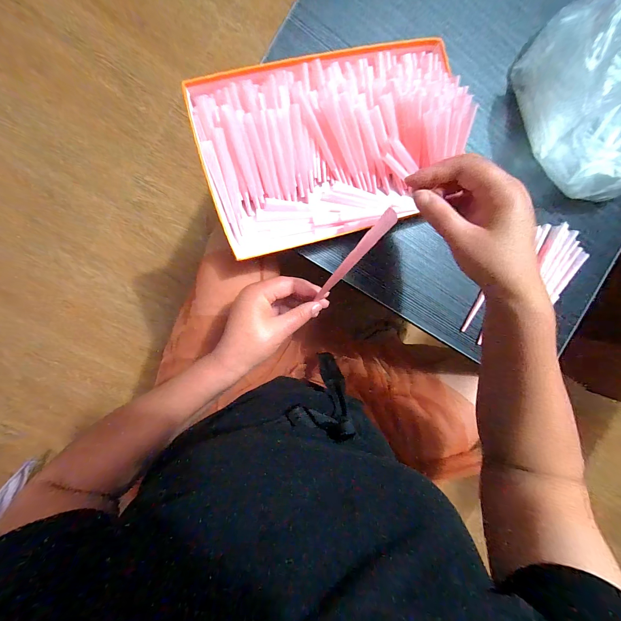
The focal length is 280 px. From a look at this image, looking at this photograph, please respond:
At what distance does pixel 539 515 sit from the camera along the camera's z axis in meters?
0.249

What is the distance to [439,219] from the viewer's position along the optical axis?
24.3cm

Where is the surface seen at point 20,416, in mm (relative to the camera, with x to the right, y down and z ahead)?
(-967, 354, 927)

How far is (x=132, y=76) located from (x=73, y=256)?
0.541m

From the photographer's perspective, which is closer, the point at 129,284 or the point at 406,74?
the point at 406,74

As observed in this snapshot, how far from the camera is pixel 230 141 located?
0.975 feet

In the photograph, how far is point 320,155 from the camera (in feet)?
1.086

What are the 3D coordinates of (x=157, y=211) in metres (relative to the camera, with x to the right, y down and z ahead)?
(-0.453, -0.291, 0.823)

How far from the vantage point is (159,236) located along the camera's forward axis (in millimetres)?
826

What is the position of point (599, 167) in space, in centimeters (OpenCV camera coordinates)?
(36.9, -18.3, 35.6)

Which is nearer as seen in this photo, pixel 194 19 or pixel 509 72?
pixel 509 72

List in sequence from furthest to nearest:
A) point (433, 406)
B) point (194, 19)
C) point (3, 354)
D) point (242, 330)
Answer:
1. point (3, 354)
2. point (194, 19)
3. point (433, 406)
4. point (242, 330)

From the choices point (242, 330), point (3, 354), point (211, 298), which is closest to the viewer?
point (242, 330)

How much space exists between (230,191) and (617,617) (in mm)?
488

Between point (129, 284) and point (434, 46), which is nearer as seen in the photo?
point (434, 46)

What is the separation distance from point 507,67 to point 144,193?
34.61 inches

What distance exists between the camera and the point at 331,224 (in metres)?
0.348

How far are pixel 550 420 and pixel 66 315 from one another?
114.4 centimetres

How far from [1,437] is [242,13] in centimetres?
152.4

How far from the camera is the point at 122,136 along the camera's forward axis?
2.588 feet

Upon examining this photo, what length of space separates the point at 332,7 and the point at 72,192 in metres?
0.863

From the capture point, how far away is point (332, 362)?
462mm

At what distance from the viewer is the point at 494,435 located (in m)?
0.300
